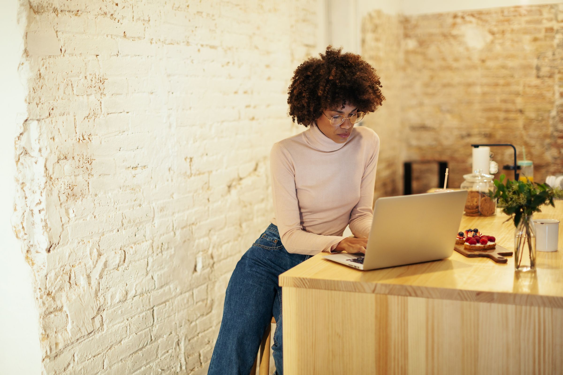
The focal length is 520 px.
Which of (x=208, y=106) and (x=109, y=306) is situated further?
(x=208, y=106)

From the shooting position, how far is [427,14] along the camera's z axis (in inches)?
212

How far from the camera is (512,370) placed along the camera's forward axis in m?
1.36

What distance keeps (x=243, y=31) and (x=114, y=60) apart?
3.34ft

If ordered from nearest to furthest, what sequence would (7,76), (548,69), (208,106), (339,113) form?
(7,76) < (339,113) < (208,106) < (548,69)

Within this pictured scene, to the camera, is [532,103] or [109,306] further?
[532,103]

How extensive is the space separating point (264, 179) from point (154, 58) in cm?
109

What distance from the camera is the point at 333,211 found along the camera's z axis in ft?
7.14

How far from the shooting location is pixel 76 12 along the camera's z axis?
186 cm

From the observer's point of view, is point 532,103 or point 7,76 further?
point 532,103

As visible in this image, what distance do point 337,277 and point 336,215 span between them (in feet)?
2.36

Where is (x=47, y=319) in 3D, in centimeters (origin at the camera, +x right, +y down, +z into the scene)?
(-79, 44, 176)

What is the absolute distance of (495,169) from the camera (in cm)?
293

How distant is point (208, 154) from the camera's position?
2588 mm

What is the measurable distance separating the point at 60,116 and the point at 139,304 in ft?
2.70

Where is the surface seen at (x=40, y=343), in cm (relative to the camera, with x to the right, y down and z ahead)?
(-80, 52, 174)

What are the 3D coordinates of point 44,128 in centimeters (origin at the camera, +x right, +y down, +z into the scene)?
(-79, -20, 175)

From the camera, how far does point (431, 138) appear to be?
5535 mm

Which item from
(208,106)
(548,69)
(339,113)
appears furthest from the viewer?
(548,69)

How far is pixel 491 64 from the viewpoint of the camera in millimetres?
5215

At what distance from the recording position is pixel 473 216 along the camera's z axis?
2.39 metres

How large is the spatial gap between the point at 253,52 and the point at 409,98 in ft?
9.79

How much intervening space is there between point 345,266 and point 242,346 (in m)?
0.54
